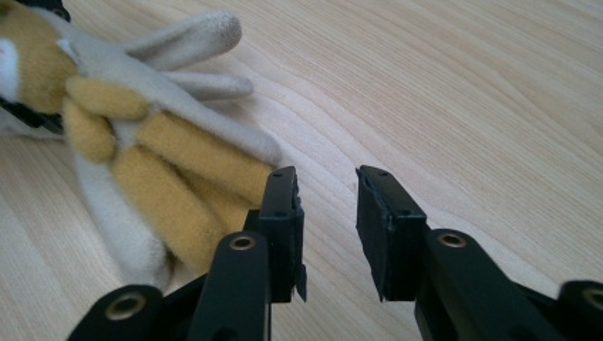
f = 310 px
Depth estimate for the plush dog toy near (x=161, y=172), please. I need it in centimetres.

14.1

